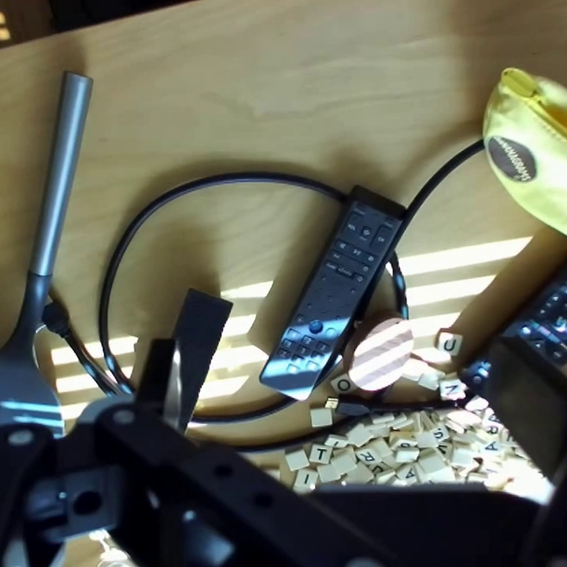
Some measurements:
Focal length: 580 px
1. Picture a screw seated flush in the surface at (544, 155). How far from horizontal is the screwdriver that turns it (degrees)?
26
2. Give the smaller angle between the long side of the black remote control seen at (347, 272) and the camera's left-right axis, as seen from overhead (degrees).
65
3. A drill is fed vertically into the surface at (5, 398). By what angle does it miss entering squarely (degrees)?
5
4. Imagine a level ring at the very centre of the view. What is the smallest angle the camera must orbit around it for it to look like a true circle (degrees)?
19
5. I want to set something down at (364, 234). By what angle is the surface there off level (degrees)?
1
